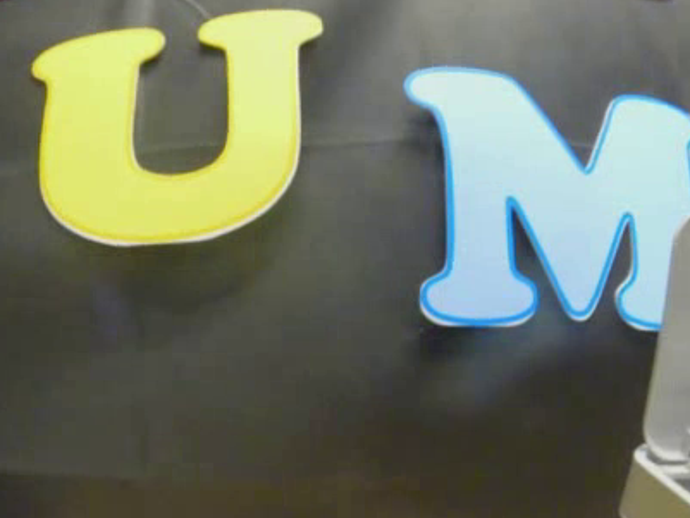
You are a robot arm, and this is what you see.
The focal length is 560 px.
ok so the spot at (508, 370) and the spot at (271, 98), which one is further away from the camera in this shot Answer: the spot at (271, 98)
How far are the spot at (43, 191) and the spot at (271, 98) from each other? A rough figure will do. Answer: ~31 centimetres
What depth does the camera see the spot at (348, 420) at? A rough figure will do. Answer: ~56 centimetres
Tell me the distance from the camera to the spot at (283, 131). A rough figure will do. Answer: ~64 centimetres
